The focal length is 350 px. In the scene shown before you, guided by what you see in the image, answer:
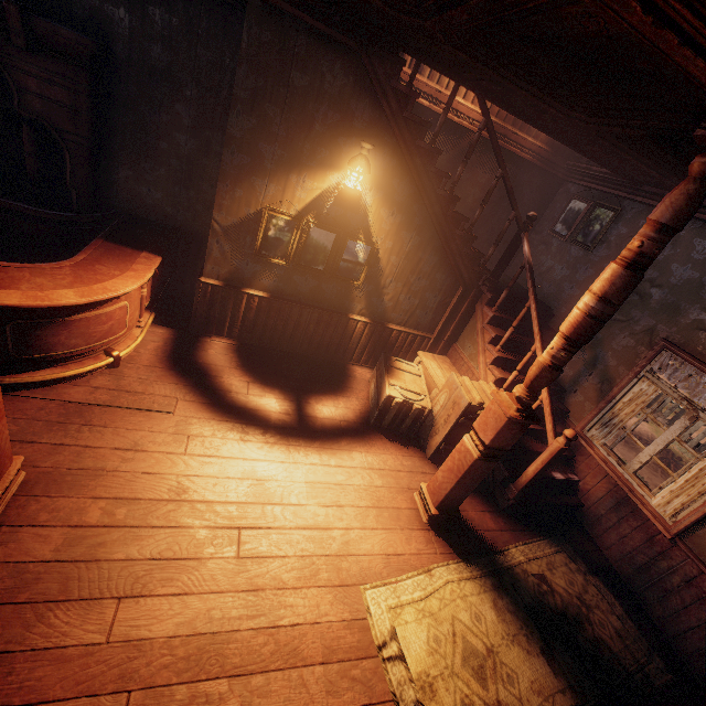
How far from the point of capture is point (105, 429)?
3.36 m

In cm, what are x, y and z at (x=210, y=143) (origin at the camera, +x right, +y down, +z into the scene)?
(-197, -289, 488)

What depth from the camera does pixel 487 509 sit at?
4.36 m

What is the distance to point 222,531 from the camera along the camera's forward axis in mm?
3006

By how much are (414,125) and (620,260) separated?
2740mm

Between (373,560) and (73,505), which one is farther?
(373,560)

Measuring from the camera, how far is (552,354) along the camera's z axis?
2.89 m

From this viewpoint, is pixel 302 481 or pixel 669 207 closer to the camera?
pixel 669 207

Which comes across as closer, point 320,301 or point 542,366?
point 542,366

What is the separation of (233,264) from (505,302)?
4049 millimetres

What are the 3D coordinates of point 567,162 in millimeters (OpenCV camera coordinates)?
(3578, -3173, 5887)

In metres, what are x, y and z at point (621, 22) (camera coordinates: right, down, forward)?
(1.26, -1.55, 1.66)

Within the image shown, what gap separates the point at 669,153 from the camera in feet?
10.3

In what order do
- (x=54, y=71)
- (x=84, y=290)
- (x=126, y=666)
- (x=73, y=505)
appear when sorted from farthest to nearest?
1. (x=54, y=71)
2. (x=84, y=290)
3. (x=73, y=505)
4. (x=126, y=666)

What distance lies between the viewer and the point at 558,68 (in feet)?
8.04

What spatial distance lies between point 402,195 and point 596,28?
9.26 ft

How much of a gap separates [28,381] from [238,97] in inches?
137

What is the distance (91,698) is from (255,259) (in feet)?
13.6

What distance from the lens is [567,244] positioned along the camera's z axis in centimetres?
588

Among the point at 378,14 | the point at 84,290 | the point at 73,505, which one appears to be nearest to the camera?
the point at 73,505

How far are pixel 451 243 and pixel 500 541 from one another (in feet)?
12.5

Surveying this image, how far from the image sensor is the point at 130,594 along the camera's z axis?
245 centimetres

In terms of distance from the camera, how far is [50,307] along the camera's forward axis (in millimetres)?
3199
